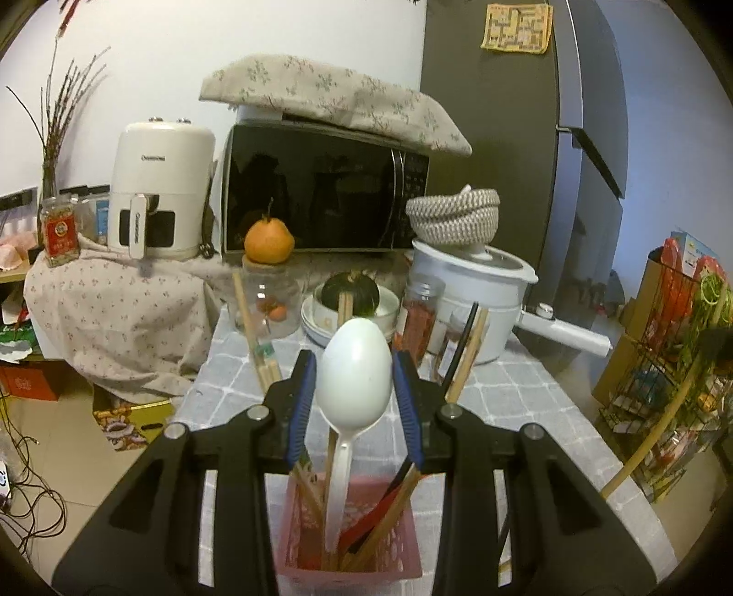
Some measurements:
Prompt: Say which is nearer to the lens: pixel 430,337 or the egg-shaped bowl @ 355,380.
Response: The egg-shaped bowl @ 355,380

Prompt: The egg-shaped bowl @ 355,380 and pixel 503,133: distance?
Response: About 0.761m

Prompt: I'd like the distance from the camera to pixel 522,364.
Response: About 0.456m

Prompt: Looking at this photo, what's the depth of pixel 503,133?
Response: About 0.583m

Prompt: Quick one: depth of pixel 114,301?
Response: About 0.390m

